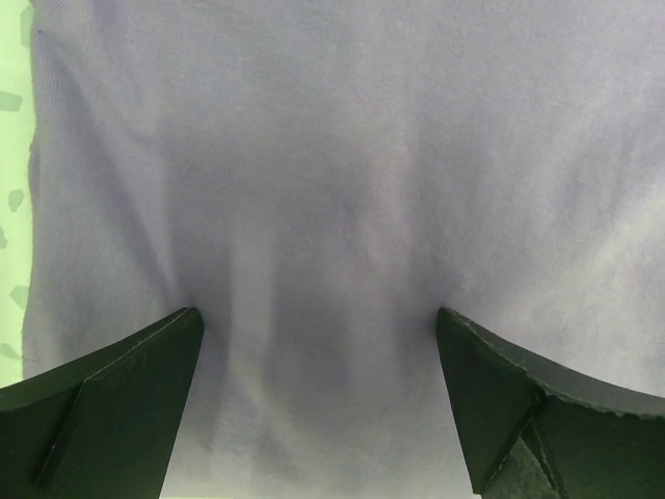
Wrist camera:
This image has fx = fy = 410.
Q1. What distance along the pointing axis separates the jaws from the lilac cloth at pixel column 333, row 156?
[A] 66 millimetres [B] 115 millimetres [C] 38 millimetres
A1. C

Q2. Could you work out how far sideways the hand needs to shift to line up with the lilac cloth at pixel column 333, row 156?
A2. 6 millimetres right

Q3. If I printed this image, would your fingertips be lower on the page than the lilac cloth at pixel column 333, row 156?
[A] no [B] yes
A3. B

